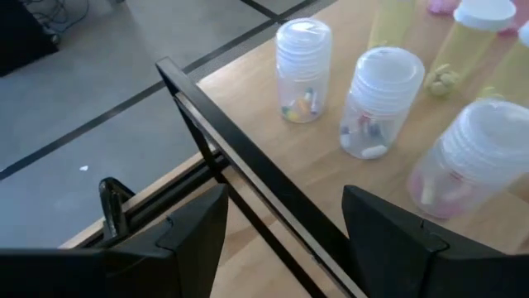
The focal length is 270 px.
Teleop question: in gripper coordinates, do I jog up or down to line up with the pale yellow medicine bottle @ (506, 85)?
up

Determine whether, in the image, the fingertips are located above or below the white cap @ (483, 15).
below

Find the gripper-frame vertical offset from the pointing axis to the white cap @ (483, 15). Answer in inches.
up by 3.0in

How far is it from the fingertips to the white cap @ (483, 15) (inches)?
5.8in

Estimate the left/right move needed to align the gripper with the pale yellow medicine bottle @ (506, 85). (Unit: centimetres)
right by 13.7cm

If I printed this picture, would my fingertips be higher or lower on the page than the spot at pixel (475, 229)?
higher

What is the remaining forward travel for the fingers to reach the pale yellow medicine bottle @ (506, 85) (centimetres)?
7.1cm

